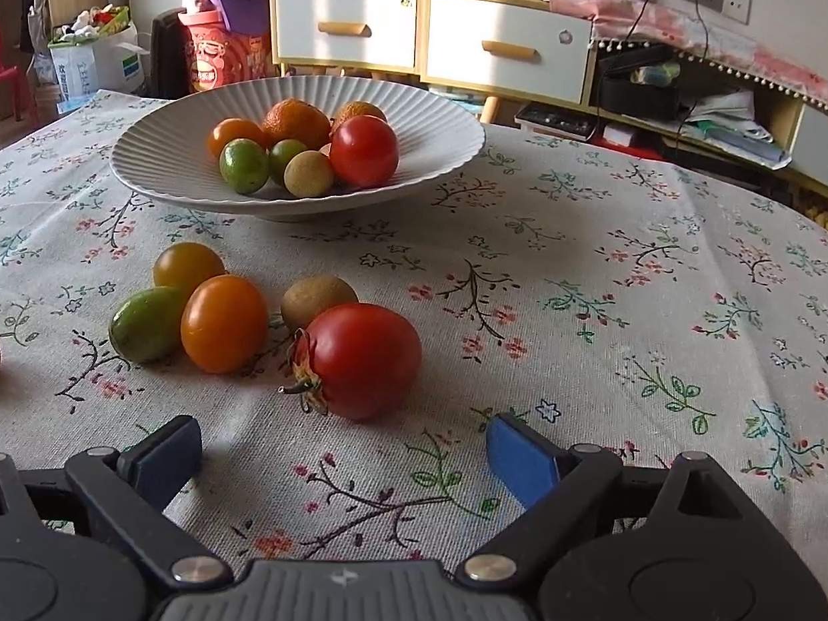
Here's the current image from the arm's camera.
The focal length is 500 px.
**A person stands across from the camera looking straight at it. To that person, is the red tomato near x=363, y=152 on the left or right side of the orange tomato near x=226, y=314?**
Left.

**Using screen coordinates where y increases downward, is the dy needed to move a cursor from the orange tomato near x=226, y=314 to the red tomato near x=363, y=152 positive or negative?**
Negative.

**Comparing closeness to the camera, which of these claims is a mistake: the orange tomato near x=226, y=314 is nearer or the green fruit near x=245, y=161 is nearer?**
The green fruit is nearer.

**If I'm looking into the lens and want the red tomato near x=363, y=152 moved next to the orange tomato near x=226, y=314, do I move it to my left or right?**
Right.

